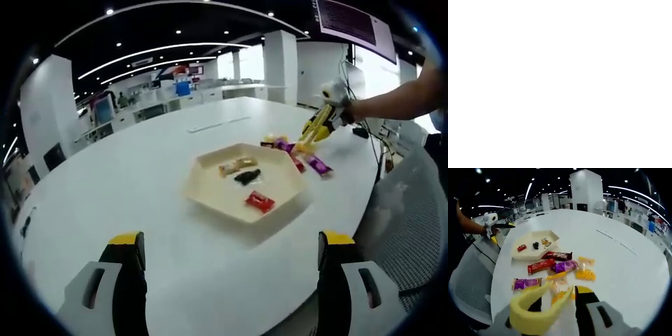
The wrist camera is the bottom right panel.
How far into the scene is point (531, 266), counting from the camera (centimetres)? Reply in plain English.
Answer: The distance from the camera to point (531, 266) is 20.5cm.
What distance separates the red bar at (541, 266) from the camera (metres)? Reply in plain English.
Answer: From where the picture was taken, the red bar at (541, 266) is about 0.202m away.
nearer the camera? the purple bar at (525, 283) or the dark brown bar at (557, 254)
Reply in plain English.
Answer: Comparing the purple bar at (525, 283) with the dark brown bar at (557, 254), the nearer to the camera is the purple bar.
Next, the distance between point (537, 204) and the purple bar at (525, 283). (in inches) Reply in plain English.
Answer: The distance from point (537, 204) to the purple bar at (525, 283) is 262.8in.
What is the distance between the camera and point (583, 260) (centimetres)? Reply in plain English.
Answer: Relative to the camera, point (583, 260) sits at a depth of 20.5cm.
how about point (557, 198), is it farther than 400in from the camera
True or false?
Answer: False.
